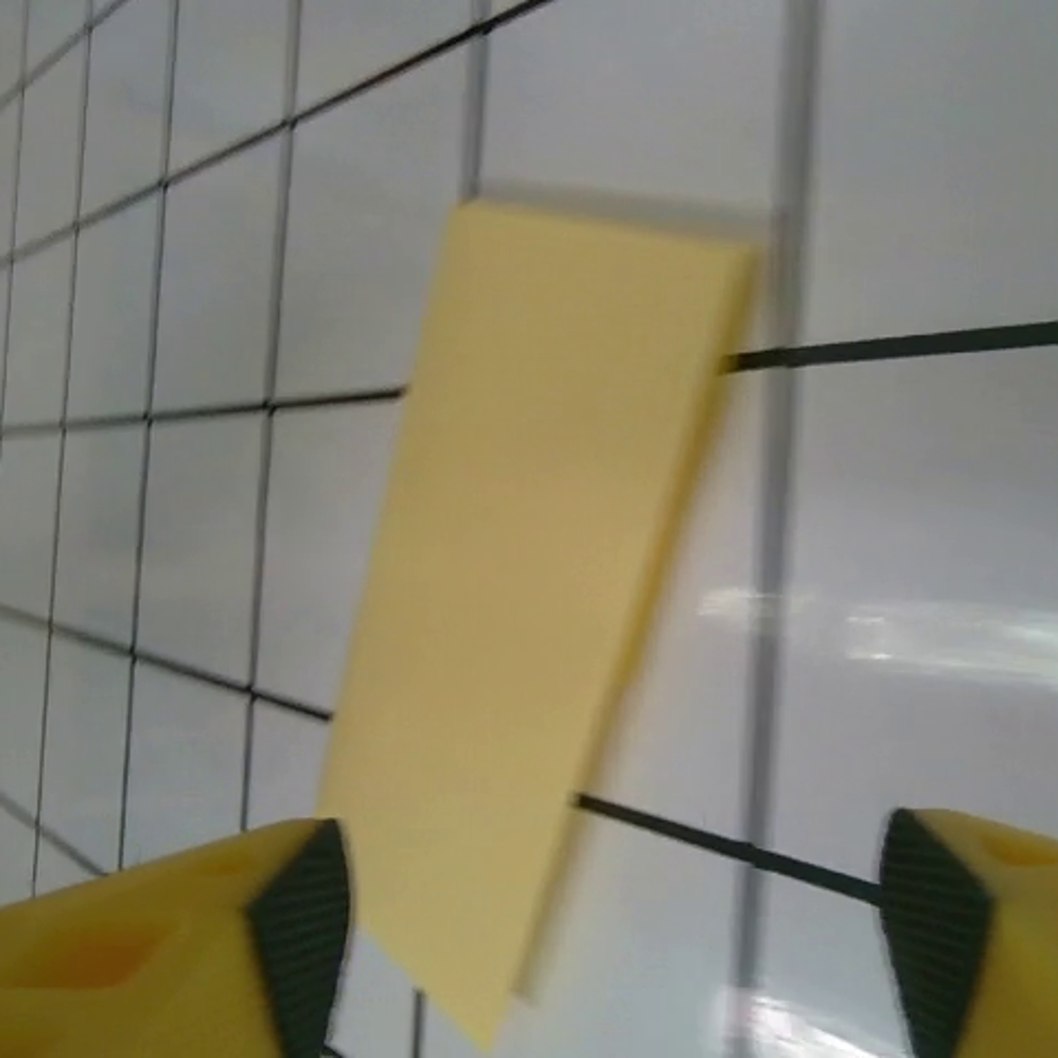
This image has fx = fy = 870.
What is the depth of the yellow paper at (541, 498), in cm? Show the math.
True span: about 20.6 cm
Opposite edges: (421, 985), (609, 223)
Apparent span = sqrt((609 - 421)^2 + (985 - 223)^2) = 785 px
Depth = focal length * true span / apparent span = 870 * 20.6 / 785 = 22.8 cm
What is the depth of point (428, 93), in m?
0.25
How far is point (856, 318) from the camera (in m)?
0.16
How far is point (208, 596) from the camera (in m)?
0.33
